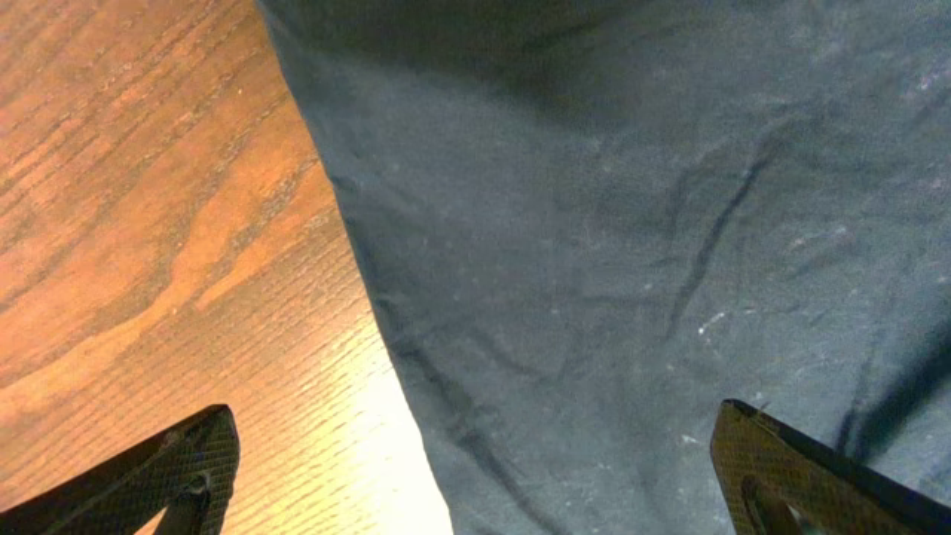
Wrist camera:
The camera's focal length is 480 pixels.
lateral delta fingertips to the navy garment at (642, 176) Answer: right by 0.060m
How far in the gripper's pointing direction does the navy garment lie beyond the fingertips? Answer: 0.095m
